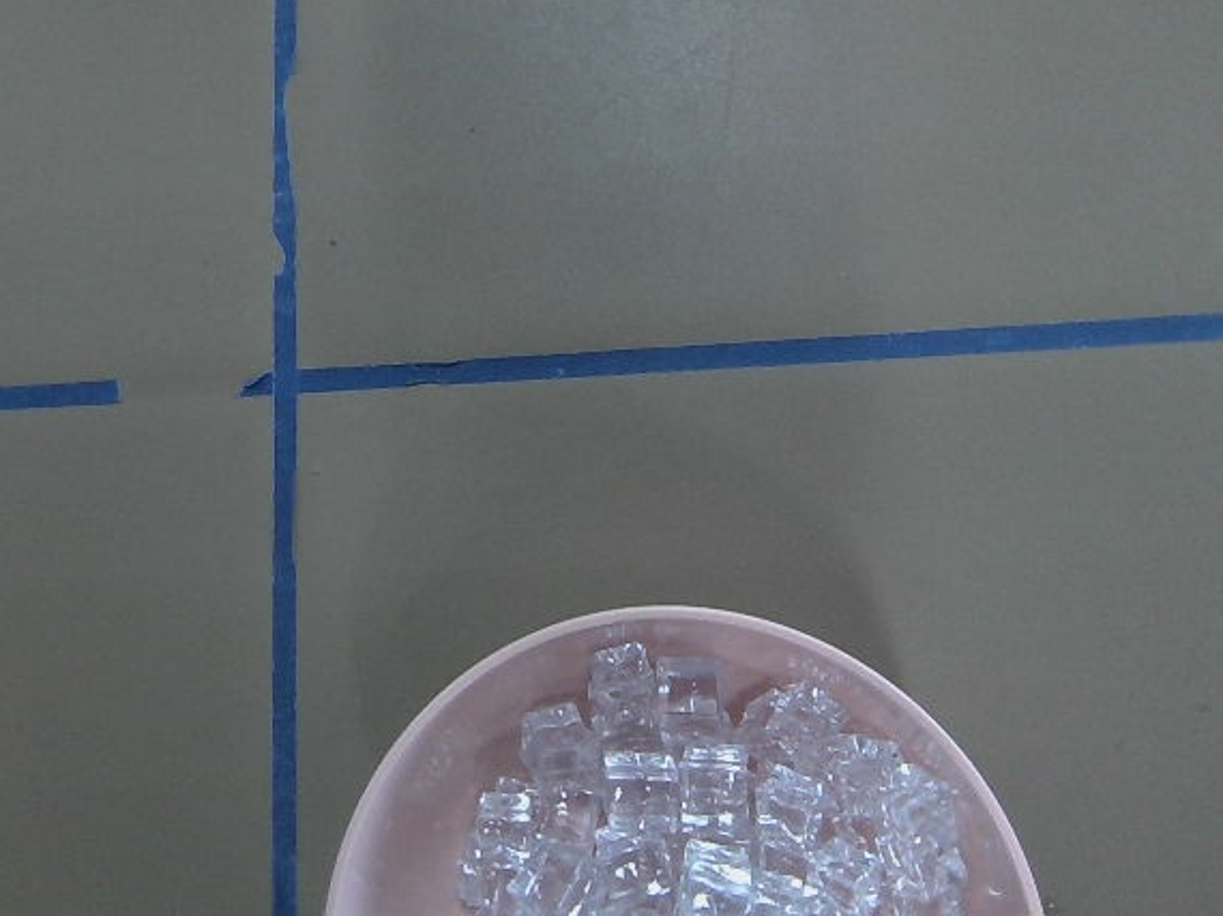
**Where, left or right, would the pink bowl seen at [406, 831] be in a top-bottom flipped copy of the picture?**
left

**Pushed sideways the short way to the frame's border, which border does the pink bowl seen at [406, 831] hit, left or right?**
left

